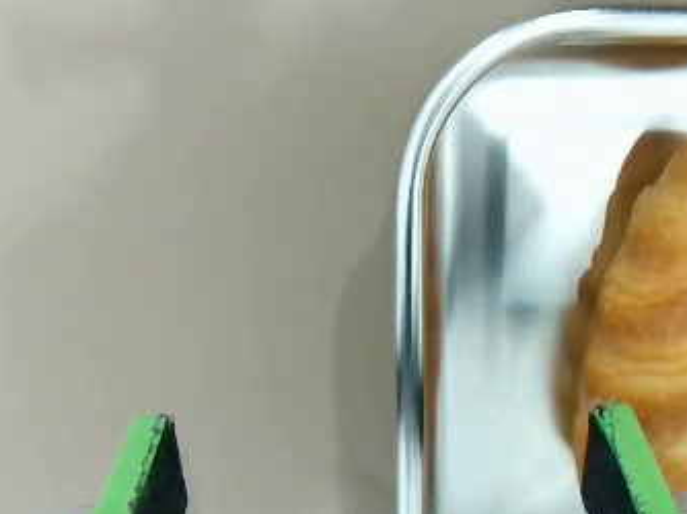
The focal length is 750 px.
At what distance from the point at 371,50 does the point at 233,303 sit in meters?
0.068

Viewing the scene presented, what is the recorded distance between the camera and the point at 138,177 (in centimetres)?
16.7

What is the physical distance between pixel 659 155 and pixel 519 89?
3.9 cm

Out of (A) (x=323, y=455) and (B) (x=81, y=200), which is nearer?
(B) (x=81, y=200)

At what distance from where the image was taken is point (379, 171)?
0.548 ft

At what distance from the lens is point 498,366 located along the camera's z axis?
0.600 ft

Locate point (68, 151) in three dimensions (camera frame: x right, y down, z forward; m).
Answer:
(-0.064, -0.024, 0.164)

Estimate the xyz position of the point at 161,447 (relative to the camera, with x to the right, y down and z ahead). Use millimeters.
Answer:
(-31, 33, 123)

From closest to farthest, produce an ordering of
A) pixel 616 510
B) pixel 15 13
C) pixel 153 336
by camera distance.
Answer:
pixel 616 510 → pixel 15 13 → pixel 153 336

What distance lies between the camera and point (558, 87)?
158 mm

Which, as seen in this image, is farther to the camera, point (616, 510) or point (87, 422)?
point (87, 422)

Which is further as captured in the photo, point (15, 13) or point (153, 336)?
point (153, 336)

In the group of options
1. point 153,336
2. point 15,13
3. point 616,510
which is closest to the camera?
point 616,510

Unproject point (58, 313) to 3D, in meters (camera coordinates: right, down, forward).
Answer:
(-0.072, 0.015, 0.180)

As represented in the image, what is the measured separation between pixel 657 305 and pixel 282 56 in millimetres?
97

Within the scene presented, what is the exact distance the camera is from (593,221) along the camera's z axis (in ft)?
0.557

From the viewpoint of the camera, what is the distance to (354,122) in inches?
6.40

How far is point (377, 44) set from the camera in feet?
0.512

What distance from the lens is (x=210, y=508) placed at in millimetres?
202

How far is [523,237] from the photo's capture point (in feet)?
0.561

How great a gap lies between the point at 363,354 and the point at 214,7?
3.54 inches

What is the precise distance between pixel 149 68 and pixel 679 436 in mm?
142

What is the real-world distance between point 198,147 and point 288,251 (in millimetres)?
32
